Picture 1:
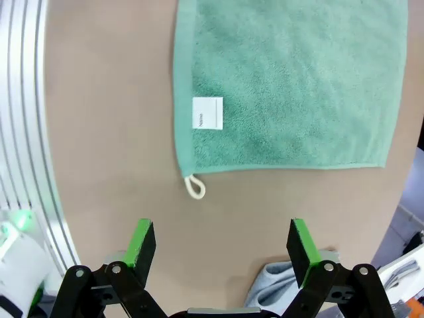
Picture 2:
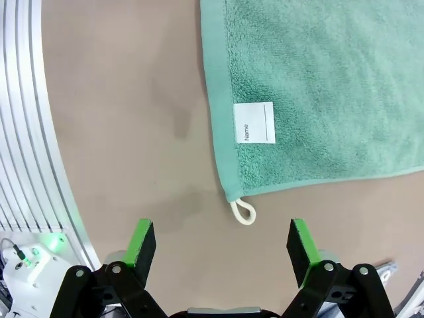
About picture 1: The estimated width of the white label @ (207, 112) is 3 cm.
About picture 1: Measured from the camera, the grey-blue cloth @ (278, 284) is 36 cm away.
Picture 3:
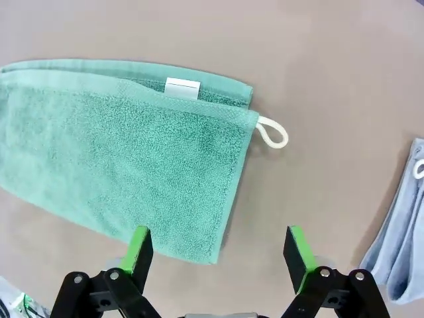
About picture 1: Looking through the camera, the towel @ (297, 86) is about 25 cm away.
